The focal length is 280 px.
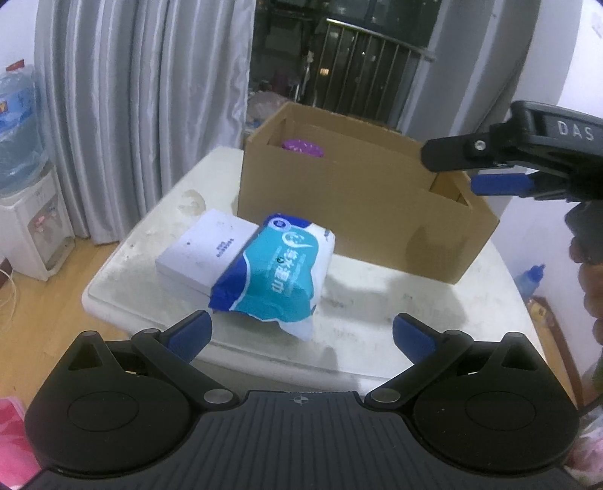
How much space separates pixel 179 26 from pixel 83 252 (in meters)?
0.897

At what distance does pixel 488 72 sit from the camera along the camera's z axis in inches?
50.12

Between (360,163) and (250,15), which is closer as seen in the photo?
(360,163)

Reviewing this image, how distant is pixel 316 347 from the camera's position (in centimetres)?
25.0

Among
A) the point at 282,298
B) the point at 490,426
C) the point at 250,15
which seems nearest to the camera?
the point at 490,426

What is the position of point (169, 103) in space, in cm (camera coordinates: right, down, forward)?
(-31.7, -34.8, 56.1)

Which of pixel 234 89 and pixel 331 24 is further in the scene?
pixel 331 24

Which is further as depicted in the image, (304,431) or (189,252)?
(189,252)

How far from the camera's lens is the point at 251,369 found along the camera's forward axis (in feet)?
0.731

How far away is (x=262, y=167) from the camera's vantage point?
0.924ft

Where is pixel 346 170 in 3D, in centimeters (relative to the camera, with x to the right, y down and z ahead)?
(4.5, -7.7, 27.3)

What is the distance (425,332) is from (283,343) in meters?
0.169

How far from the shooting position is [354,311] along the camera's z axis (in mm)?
292

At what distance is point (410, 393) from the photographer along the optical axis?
0.060 metres

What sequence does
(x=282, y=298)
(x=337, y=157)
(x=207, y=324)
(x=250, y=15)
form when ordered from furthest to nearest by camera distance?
1. (x=250, y=15)
2. (x=337, y=157)
3. (x=282, y=298)
4. (x=207, y=324)

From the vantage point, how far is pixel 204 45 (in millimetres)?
536

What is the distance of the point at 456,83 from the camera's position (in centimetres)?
155.8

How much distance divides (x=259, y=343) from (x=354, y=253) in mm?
162

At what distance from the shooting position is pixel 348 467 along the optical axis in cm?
3.9

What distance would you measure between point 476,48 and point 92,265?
245.1 centimetres

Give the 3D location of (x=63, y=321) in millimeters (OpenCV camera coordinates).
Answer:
(-792, 244, 665)

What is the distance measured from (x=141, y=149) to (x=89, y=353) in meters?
0.741

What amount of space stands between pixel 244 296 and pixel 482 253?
1.459 feet
